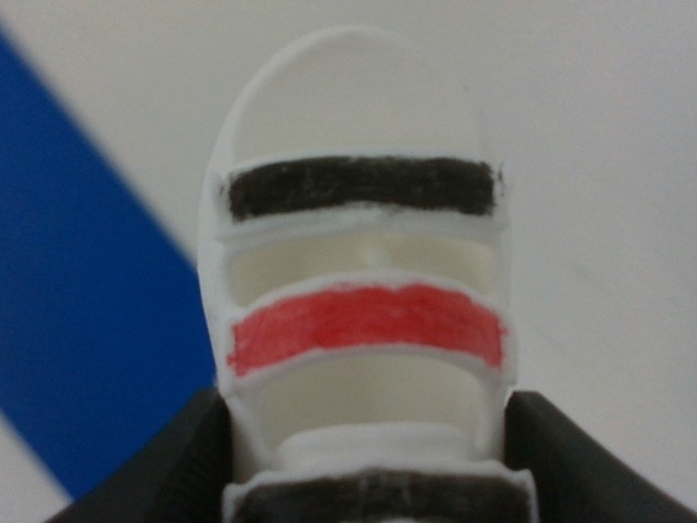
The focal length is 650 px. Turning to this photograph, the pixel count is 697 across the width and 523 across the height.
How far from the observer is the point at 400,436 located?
0.305ft

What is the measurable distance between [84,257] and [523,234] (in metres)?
0.173

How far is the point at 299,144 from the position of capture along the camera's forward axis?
10.5 cm

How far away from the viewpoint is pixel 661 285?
26.6cm

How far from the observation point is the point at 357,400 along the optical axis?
94mm

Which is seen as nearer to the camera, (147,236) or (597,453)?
(597,453)

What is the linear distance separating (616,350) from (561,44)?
123mm

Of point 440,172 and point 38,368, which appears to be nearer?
point 440,172

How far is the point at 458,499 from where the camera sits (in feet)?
0.268

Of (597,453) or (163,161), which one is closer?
(597,453)

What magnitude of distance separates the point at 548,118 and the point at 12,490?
254 mm

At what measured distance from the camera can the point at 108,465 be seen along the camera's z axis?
25.4 cm

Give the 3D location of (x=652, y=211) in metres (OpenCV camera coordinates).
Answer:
(0.120, -0.020, 0.265)

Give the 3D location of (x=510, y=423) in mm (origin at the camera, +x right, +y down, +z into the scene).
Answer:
(27, 27, 110)

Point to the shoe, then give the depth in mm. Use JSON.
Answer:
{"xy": [360, 304], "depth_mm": 95}

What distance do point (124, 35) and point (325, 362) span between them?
0.206 metres

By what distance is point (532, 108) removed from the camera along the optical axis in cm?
26.2

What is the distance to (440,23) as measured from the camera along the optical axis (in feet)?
0.850
